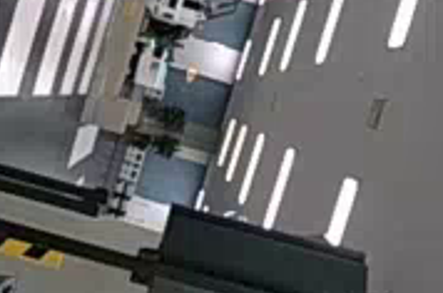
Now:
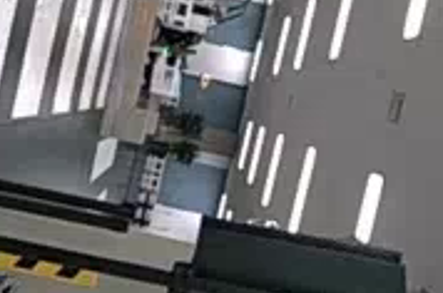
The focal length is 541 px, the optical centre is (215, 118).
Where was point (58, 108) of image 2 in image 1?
[39, 90]
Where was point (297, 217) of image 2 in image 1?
[271, 216]
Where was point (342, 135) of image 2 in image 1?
[323, 138]
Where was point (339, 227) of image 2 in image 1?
[311, 228]
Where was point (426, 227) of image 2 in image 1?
[396, 233]
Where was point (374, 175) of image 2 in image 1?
[350, 179]
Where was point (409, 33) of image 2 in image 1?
[394, 42]
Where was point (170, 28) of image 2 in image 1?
[159, 20]
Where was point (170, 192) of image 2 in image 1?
[148, 185]
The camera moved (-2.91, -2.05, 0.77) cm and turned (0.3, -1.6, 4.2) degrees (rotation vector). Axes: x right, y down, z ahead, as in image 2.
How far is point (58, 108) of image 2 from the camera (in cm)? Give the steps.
In image 1: (39, 90)
Lens distortion: small
Corrected for the turn = (39, 90) rotated by (-0.3, 1.6, -4.2) degrees = (54, 105)
Shift in x = 54 - 58 = -4 px, too small to triangulate
Depth by eye ≈ 424.6 cm
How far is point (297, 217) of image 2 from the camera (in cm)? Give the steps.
In image 1: (271, 216)
Lens distortion: small
Corrected for the turn = (271, 216) rotated by (-0.3, 1.6, -4.2) degrees = (294, 214)
Shift in x = 294 - 297 = -3 px, too small to triangulate
Depth by eye ≈ 649.9 cm
